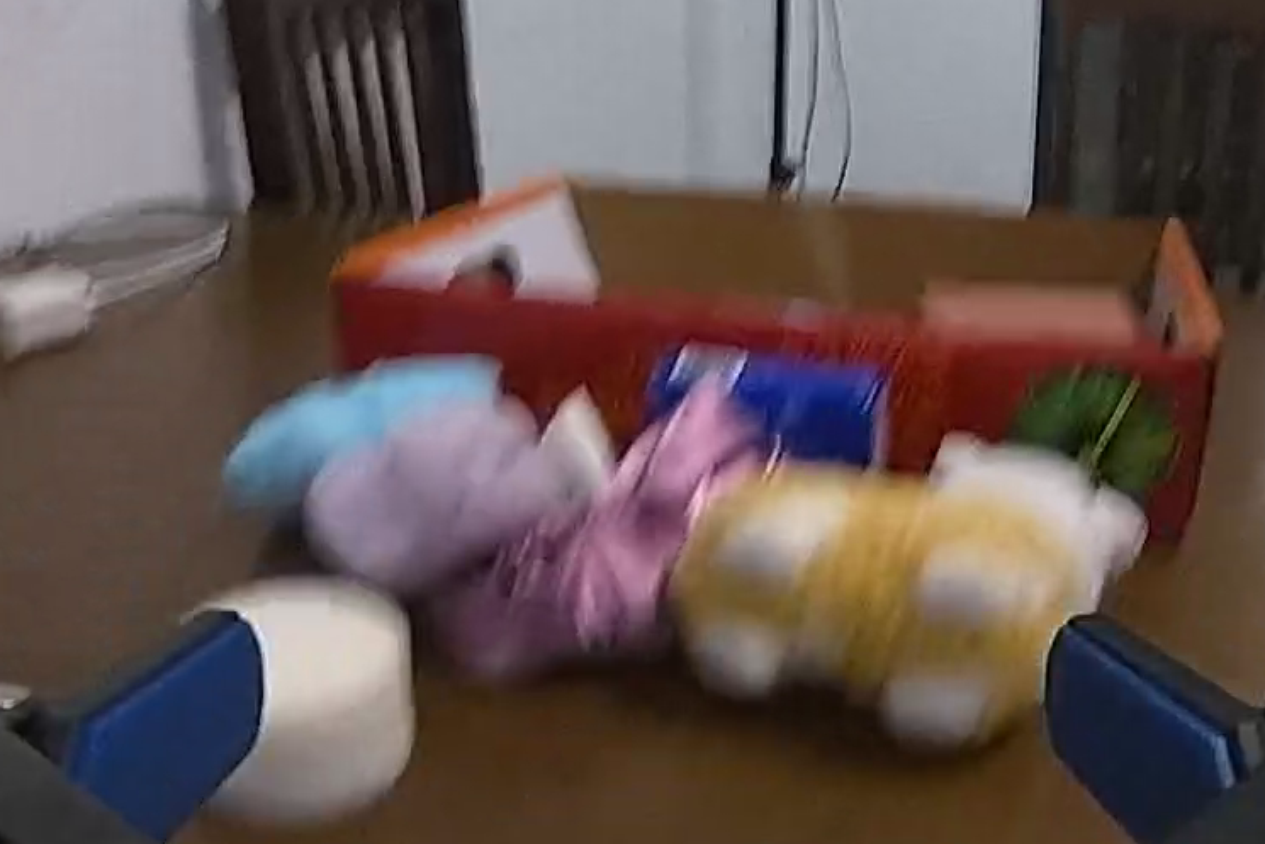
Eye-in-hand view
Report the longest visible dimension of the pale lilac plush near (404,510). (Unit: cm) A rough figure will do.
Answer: 7 cm
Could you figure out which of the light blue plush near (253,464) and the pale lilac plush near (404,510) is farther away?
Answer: The light blue plush
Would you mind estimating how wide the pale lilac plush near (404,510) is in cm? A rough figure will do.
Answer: 4 cm
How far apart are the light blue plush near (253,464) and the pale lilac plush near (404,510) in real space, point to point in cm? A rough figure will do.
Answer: 11 cm
